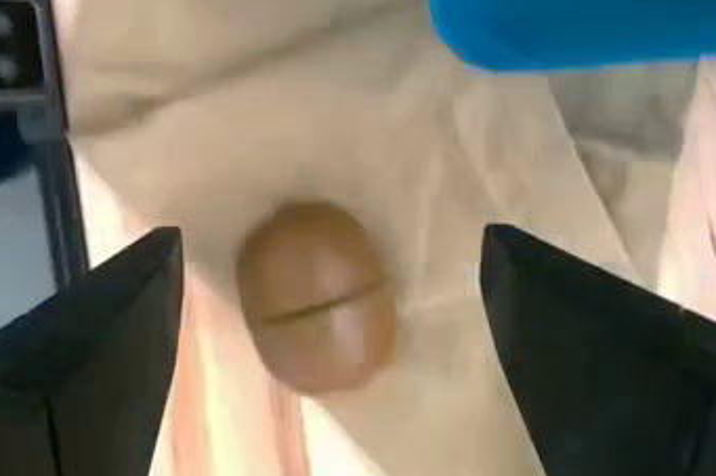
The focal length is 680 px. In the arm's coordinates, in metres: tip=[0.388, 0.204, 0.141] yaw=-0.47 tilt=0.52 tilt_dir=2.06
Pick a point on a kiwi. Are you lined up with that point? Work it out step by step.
Kiwi: pixel (316, 296)
Going straight down, the gripper lands at: (476, 170)
Error right in the picture ≈ -0.044 m
Error up in the picture ≈ -0.041 m
Picture right, in the arm's axes = (cos(yaw), sin(yaw)) = (cos(-0.47), sin(-0.47)) = (0.892, -0.453)
Picture up, in the arm's axes = (-sin(yaw), cos(yaw)) = (0.453, 0.892)
Move = error right · picture right + error up · picture up = -0.044 · (0.892, -0.453) + (-0.041) · (0.453, 0.892) = (-0.058, -0.017) m
Goal = tip + move = (0.388, 0.204) + (-0.058, -0.017) = (0.330, 0.187) m
Distance to move = √((-0.058)² + (-0.017)²) = 0.060 m
Lined up (within 0.02 m)? 0.060 ≥ 0.02, so no
